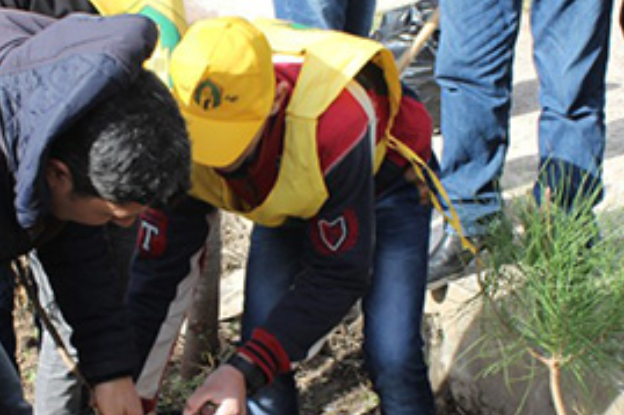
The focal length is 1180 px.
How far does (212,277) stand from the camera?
4096 millimetres

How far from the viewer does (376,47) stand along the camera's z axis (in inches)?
105

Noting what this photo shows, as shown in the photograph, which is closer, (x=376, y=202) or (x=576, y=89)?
(x=376, y=202)

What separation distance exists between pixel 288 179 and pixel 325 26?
1.76 meters

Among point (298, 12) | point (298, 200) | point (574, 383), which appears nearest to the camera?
point (298, 200)

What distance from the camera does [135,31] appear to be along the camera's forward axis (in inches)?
75.4

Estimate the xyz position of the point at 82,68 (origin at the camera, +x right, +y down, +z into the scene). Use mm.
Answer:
(-364, -221, 1854)

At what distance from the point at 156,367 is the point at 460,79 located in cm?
131

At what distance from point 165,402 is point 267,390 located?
110 centimetres

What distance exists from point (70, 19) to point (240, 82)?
0.42m

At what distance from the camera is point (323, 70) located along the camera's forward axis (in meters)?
2.58

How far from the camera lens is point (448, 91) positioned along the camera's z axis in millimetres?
3693

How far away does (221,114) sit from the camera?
2377 millimetres

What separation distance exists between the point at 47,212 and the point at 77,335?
70 centimetres

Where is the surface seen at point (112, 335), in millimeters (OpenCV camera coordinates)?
(-453, 290, 2655)

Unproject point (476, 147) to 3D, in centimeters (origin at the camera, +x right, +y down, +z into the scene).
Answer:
(49, -18, 359)

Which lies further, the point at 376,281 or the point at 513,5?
the point at 513,5

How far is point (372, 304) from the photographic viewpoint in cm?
294

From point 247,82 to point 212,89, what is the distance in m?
0.07

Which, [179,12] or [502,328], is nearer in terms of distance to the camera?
[502,328]

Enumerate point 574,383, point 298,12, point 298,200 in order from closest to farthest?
point 298,200, point 574,383, point 298,12

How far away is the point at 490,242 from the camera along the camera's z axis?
2.99 m

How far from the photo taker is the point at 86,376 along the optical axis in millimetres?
2692
